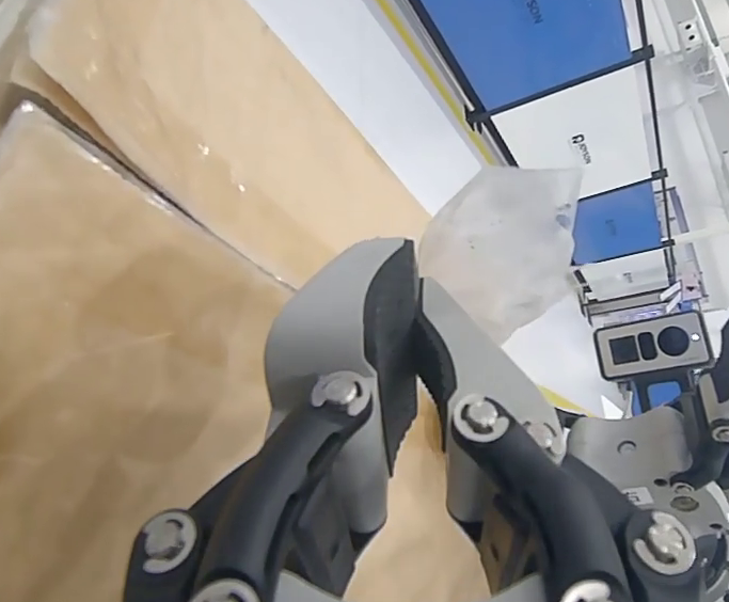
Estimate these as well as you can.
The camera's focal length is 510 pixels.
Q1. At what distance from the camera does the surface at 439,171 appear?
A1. 2.599 m

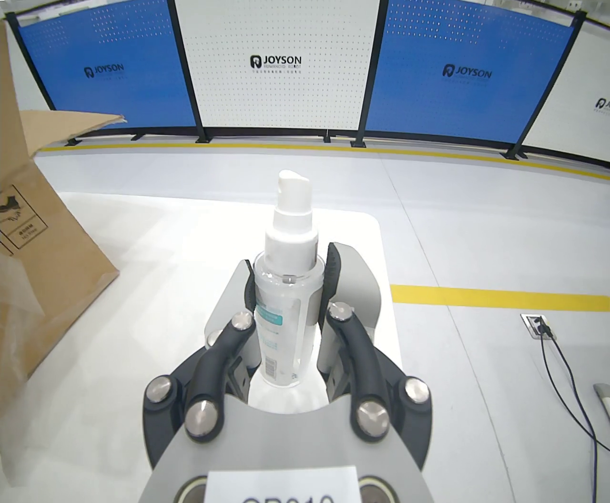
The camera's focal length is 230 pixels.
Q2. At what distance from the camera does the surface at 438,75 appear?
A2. 1.699 m

